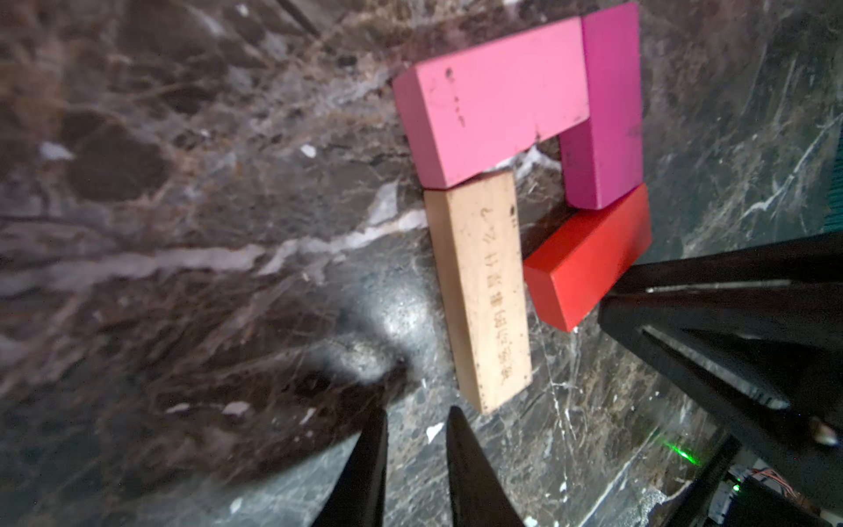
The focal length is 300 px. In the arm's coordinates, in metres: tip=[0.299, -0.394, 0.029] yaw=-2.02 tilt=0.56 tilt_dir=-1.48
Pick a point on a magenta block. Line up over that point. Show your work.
Magenta block: pixel (607, 114)
Where the gripper would land: (400, 403)
Error right in the picture ≈ 0.072 m
Error up in the picture ≈ 0.094 m
Picture right, in the arm's axes = (cos(yaw), sin(yaw)) = (cos(-2.02), sin(-2.02)) = (-0.434, -0.901)
Picture up, in the arm's axes = (-sin(yaw), cos(yaw)) = (0.901, -0.434)
Move = error right · picture right + error up · picture up = 0.072 · (-0.434, -0.901) + 0.094 · (0.901, -0.434) = (0.053, -0.106) m
New position = tip + move = (0.299, -0.394) + (0.053, -0.106) = (0.352, -0.500) m
Length of the move = √(0.053² + (-0.106)²) = 0.119 m
Lined up before the move (within 0.02 m)? 0.119 ≥ 0.02, so no
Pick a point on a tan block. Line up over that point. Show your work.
Tan block: pixel (484, 292)
Where the gripper would land: (400, 403)
Error right in the picture ≈ 0.022 m
Error up in the picture ≈ 0.039 m
Picture right, in the arm's axes = (cos(yaw), sin(yaw)) = (cos(-2.02), sin(-2.02)) = (-0.434, -0.901)
Picture up, in the arm's axes = (-sin(yaw), cos(yaw)) = (0.901, -0.434)
Move = error right · picture right + error up · picture up = 0.022 · (-0.434, -0.901) + 0.039 · (0.901, -0.434) = (0.026, -0.037) m
New position = tip + move = (0.299, -0.394) + (0.026, -0.037) = (0.325, -0.431) m
Length of the move = √(0.026² + (-0.037)²) = 0.045 m
Lined up before the move (within 0.02 m)? 0.045 ≥ 0.02, so no
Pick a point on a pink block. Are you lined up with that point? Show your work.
Pink block: pixel (497, 95)
Where the gripper would land: (400, 403)
Error right in the picture ≈ 0.022 m
Error up in the picture ≈ 0.093 m
Picture right, in the arm's axes = (cos(yaw), sin(yaw)) = (cos(-2.02), sin(-2.02)) = (-0.434, -0.901)
Picture up, in the arm's axes = (-sin(yaw), cos(yaw)) = (0.901, -0.434)
Move = error right · picture right + error up · picture up = 0.022 · (-0.434, -0.901) + 0.093 · (0.901, -0.434) = (0.074, -0.060) m
New position = tip + move = (0.299, -0.394) + (0.074, -0.060) = (0.373, -0.454) m
Length of the move = √(0.074² + (-0.060)²) = 0.095 m
Lined up (within 0.02 m)? 0.095 ≥ 0.02, so no
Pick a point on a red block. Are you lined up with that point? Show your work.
Red block: pixel (588, 259)
Where the gripper would land: (400, 403)
Error right in the picture ≈ 0.072 m
Error up in the picture ≈ 0.045 m
Picture right, in the arm's axes = (cos(yaw), sin(yaw)) = (cos(-2.02), sin(-2.02)) = (-0.434, -0.901)
Picture up, in the arm's axes = (-sin(yaw), cos(yaw)) = (0.901, -0.434)
Move = error right · picture right + error up · picture up = 0.072 · (-0.434, -0.901) + 0.045 · (0.901, -0.434) = (0.009, -0.084) m
New position = tip + move = (0.299, -0.394) + (0.009, -0.084) = (0.308, -0.478) m
Length of the move = √(0.009² + (-0.084)²) = 0.084 m
Lined up (within 0.02 m)? 0.084 ≥ 0.02, so no
